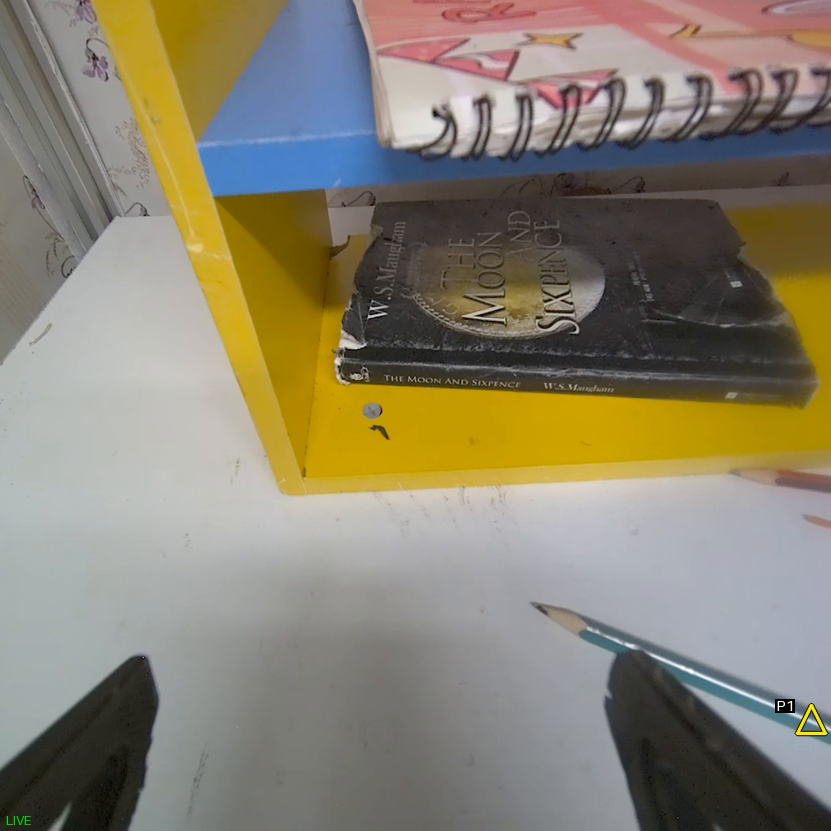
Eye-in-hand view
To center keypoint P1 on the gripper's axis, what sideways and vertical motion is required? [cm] 13.6 cm to the right; 6.2 cm down.
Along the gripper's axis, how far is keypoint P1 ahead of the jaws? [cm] 2.9 cm.
